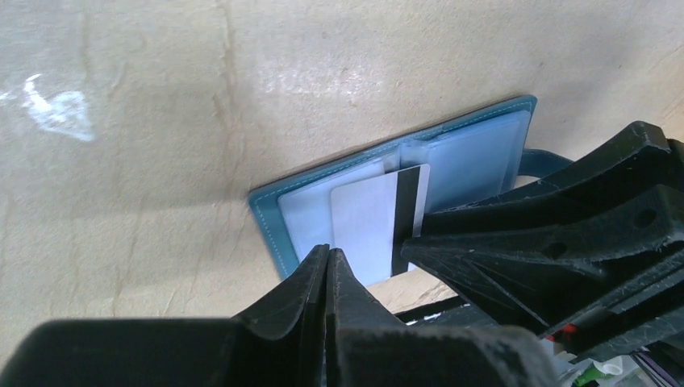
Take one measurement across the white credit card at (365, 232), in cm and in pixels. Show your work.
Physical size ≈ 5.1 cm
Edges: (334, 241), (421, 217)
Size in the image = √((421 - 334)² + (241 - 217)²) = 90 px
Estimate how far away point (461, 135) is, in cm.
17.2
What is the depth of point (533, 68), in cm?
17.9
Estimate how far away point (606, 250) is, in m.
0.127
